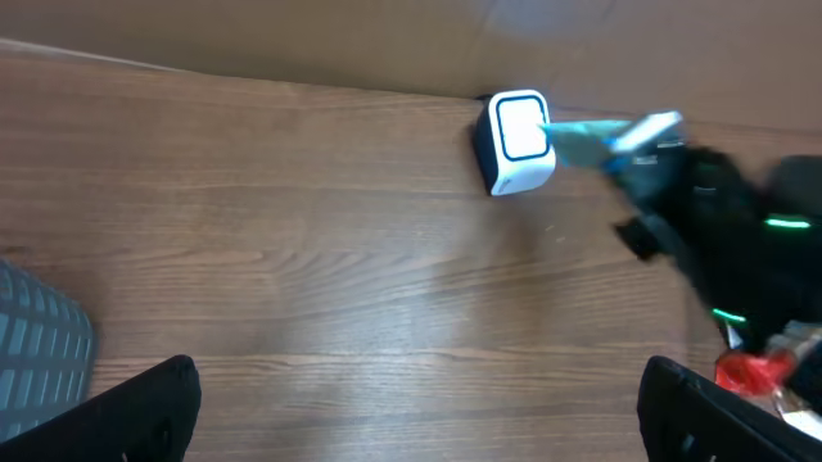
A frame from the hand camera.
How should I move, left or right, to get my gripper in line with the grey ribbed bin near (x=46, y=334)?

left

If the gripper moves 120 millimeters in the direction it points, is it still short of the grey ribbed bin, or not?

yes

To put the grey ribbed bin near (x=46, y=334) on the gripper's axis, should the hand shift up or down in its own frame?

down

